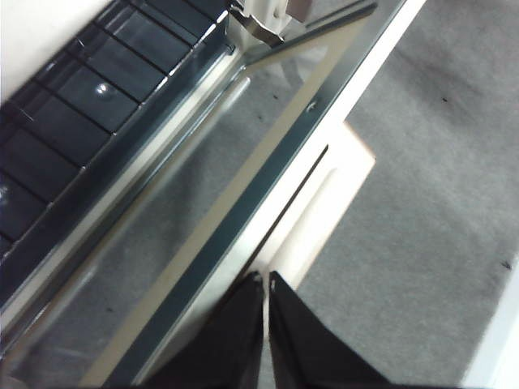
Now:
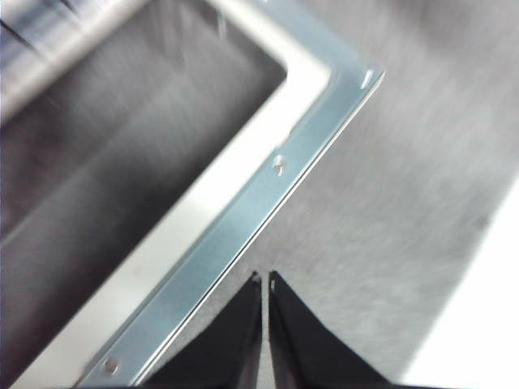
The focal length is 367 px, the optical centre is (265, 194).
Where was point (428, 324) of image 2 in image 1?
[468, 352]
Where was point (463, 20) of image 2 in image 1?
[477, 97]
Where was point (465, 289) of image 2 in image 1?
[494, 322]
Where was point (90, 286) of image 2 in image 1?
hidden
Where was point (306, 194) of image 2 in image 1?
[367, 258]
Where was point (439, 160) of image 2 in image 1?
[467, 218]
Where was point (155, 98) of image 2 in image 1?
hidden
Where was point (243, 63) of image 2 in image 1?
hidden
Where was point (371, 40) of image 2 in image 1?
[405, 125]
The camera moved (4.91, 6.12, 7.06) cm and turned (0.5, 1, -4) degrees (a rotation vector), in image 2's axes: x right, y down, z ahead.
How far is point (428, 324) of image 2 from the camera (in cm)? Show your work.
Match in image 1: (468, 352)
Lens distortion: small
Without the rotation = (468, 352) rotated by (-0.5, -1, 4) degrees = (449, 368)
Disparity in y = 368 - 324 = 44 px
Pixels from centre = 368 - 194 = 174 px
Depth = (focal length * move down - pixels from centre * move ahead) / disparity = (367 * 6.12 - 174 * 7.06) / 44 = (2246.04 - 1228.44) / 44 = 1017.6 / 44 = 23.1 cm
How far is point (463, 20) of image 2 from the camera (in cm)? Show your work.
Match in image 1: (477, 97)
Lens distortion: small
Without the rotation = (477, 97) rotated by (-0.5, -1, 4) degrees = (474, 116)
Disparity in y = 116 - 20 = 96 px
Pixels from centre = 116 - 194 = -78 px
Depth = (focal length * move down - pixels from centre * move ahead) / disparity = (367 * 6.12 - (-78) * 7.06) / 96 = (2246.04 - (-550.68)) / 96 = 2796.72 / 96 = 29.1 cm
